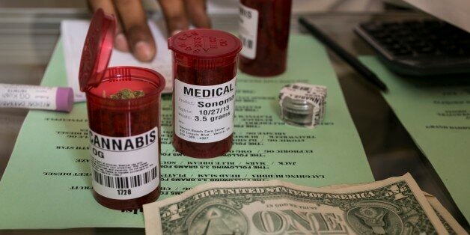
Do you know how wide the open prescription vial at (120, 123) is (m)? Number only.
0.037
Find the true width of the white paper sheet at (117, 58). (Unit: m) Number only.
0.082
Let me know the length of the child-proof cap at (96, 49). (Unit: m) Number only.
0.040
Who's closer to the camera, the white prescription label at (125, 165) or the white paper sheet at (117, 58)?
white prescription label
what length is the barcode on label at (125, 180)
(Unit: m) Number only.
0.034
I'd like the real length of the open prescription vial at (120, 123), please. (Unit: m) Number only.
0.107
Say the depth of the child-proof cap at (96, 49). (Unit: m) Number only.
0.404
